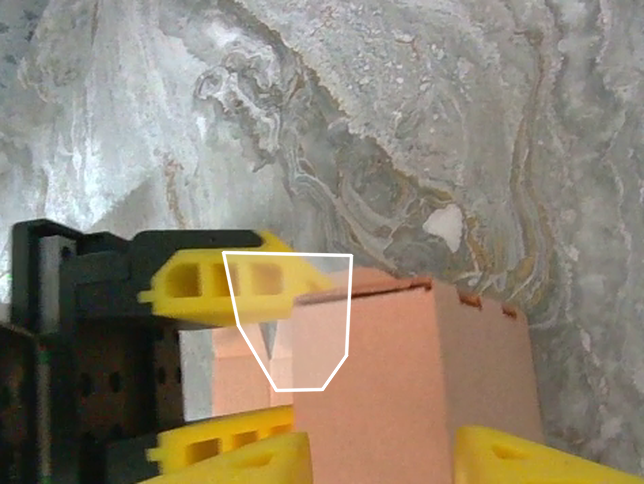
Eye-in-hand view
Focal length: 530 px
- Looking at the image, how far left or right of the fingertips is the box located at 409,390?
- right by 0.3 inches
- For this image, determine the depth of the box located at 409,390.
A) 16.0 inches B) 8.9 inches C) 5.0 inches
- C
